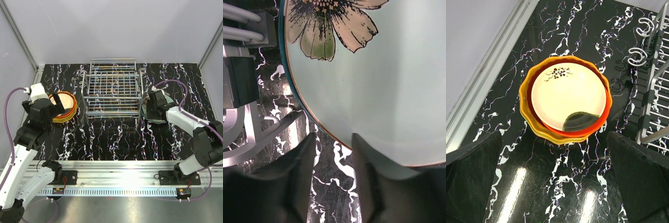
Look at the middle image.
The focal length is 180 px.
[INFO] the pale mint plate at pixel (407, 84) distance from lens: 163 millimeters.
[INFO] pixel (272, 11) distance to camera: 172 millimeters.
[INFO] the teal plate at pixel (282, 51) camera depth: 150 millimeters.
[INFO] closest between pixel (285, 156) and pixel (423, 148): Pixel (285, 156).
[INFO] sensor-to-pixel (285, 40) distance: 149 millimeters.
